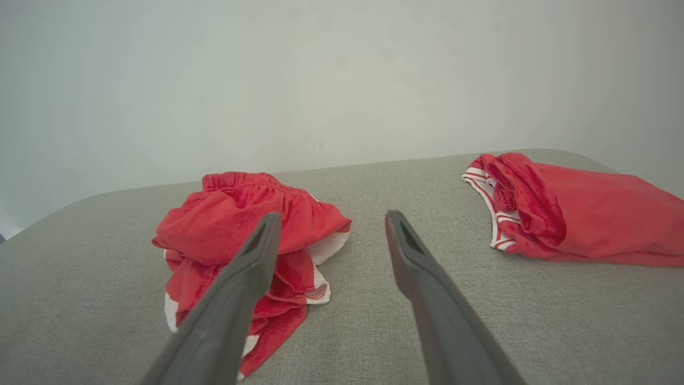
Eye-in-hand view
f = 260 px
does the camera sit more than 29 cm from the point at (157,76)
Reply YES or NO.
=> YES
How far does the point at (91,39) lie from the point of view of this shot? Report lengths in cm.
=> Its depth is about 56 cm.
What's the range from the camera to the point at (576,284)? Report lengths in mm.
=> Its depth is about 203 mm.
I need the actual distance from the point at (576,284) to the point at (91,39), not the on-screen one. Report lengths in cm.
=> Around 96 cm.
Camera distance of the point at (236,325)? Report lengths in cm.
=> Looks like 7 cm.
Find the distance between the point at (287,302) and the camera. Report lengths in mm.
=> The point at (287,302) sits about 206 mm away.
